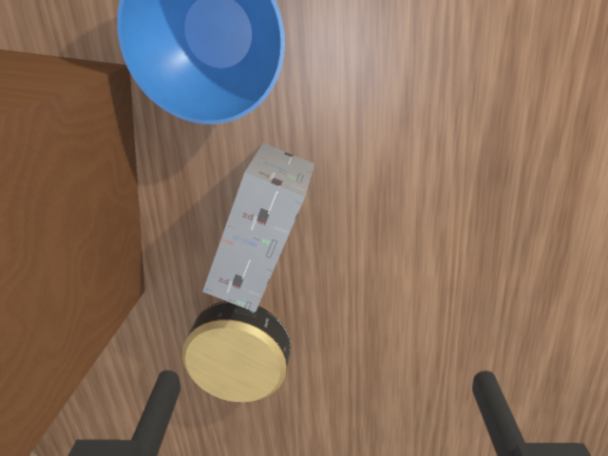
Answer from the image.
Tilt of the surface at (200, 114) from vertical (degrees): 19
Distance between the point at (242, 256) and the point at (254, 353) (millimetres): 104
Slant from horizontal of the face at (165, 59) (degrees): 52
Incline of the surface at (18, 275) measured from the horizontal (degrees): 90
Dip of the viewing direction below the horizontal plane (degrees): 62
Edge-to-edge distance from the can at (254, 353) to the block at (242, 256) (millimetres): 34
